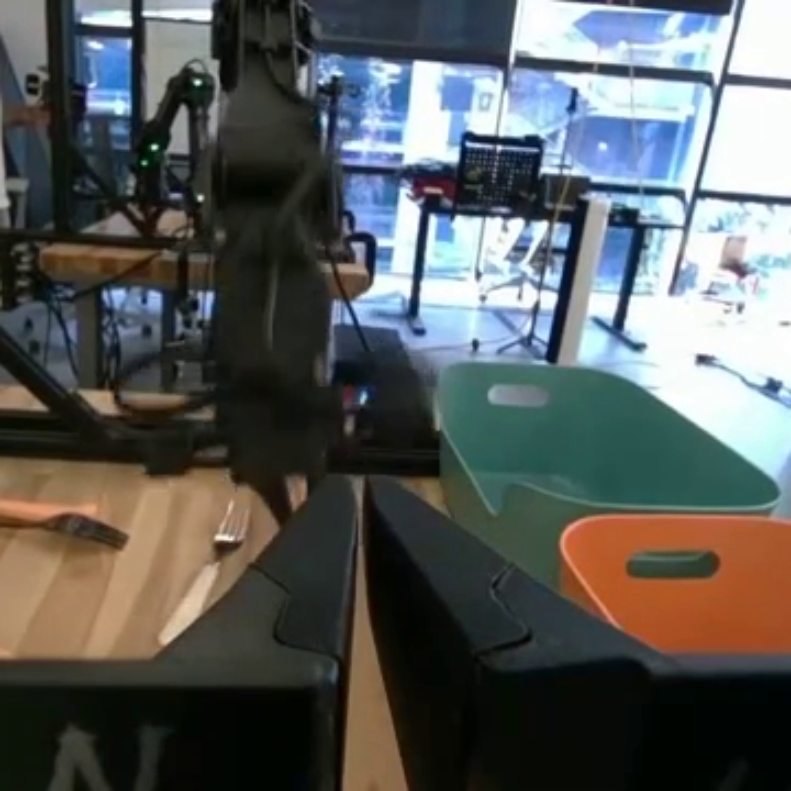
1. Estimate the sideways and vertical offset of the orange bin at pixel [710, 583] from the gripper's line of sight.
The offset is 236 mm right and 205 mm down.
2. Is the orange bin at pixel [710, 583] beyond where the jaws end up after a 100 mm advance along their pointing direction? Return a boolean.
true
